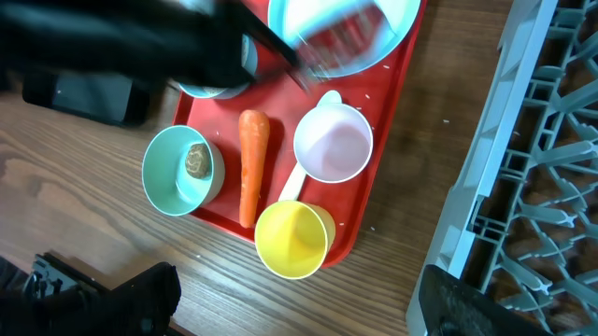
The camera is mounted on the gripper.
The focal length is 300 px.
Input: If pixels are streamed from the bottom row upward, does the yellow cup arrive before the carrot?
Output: yes
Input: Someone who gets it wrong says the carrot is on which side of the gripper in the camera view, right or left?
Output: right
